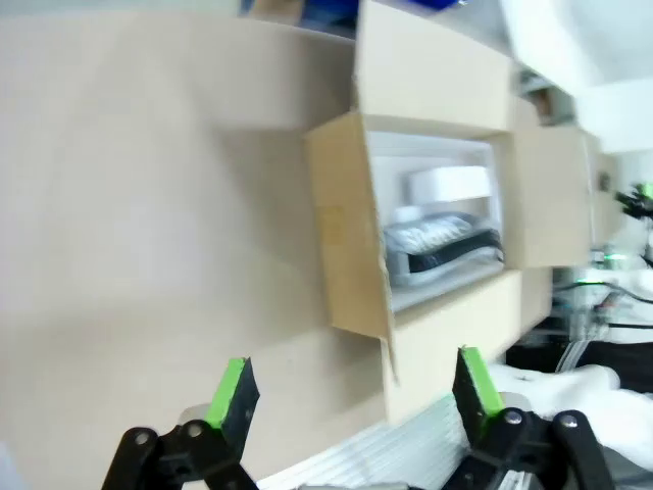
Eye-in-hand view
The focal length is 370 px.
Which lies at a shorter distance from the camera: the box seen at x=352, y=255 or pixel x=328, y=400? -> Going with the box seen at x=352, y=255.
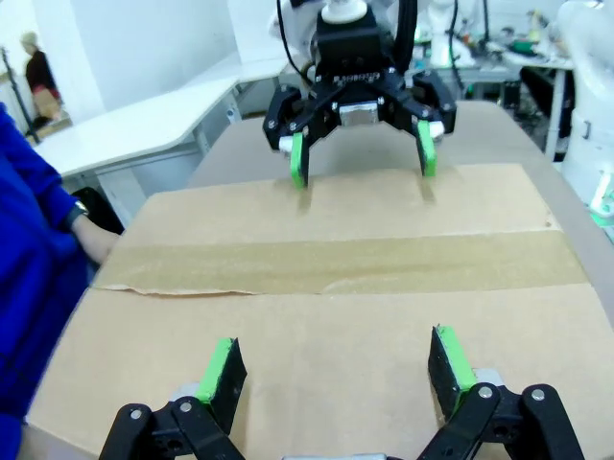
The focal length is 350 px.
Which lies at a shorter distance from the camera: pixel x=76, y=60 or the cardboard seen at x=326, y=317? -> Going with the cardboard seen at x=326, y=317.
